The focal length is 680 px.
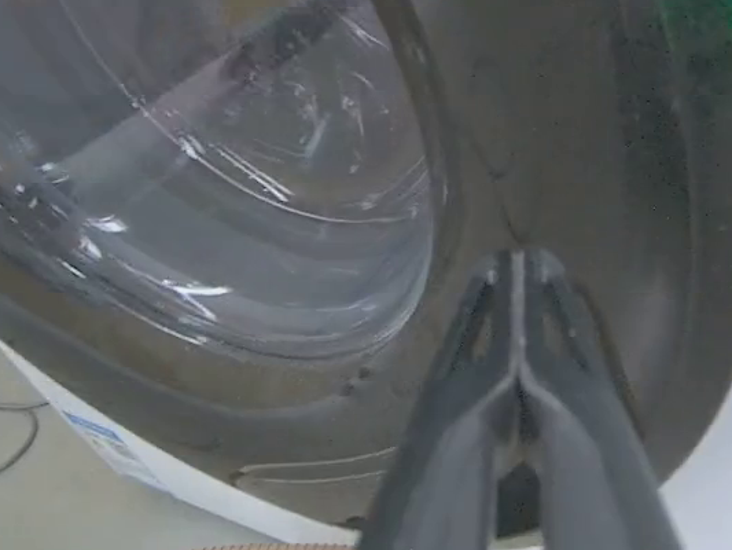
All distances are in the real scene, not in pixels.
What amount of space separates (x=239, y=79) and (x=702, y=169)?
8.94 inches

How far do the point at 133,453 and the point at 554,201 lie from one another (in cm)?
56.1

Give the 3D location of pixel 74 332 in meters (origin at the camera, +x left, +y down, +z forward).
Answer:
(0.158, 0.031, 0.414)

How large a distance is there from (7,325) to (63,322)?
0.041 m

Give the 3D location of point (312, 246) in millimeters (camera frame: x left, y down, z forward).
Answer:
(25, -14, 347)

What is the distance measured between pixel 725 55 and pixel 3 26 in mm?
347

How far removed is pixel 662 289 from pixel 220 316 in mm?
269

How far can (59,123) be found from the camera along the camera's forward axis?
0.386 metres

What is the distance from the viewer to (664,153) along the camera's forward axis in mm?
138

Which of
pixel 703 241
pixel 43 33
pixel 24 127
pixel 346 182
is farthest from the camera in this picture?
pixel 24 127

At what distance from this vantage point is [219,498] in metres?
0.631

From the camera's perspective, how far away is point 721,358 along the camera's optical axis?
16.7 cm

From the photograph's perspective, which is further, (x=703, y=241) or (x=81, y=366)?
(x=81, y=366)

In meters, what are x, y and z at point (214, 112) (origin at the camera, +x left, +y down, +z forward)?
(0.070, -0.078, 0.337)

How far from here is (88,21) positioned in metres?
0.335

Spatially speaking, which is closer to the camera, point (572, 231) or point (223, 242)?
point (572, 231)

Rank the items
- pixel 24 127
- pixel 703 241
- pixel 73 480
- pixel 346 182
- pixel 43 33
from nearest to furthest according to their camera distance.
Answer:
pixel 703 241 < pixel 346 182 < pixel 43 33 < pixel 24 127 < pixel 73 480

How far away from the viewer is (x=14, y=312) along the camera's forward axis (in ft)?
1.395

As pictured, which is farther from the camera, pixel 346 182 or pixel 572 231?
pixel 346 182

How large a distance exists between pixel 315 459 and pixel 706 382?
0.215m

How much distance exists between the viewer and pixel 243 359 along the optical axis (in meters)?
0.371

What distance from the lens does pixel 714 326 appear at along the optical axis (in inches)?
6.32

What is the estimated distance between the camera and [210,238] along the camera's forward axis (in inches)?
15.02
